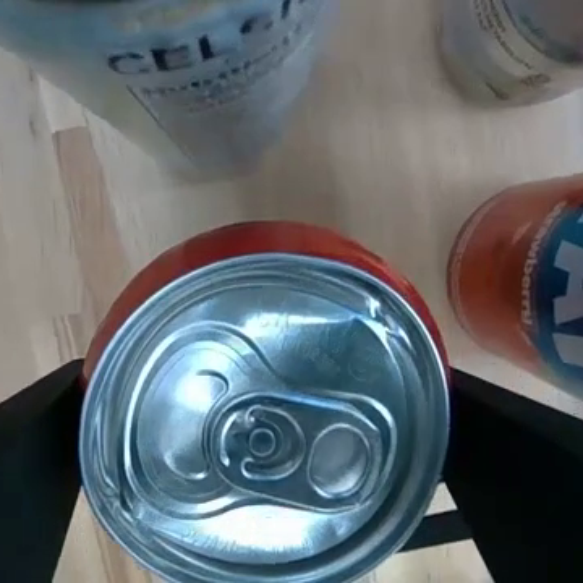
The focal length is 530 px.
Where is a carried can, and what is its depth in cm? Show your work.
Location: (266, 413)
Edge pixels: (86, 402), (447, 402)
Size in the image = 447 - 86 = 361 px
True size ~ 5.6 cm
Distance = focal length * true size / size in the image = 530 * 5.6 / 361 = 8.2 cm
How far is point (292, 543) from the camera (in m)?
0.080
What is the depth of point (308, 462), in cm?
8.0
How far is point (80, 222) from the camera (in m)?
0.347
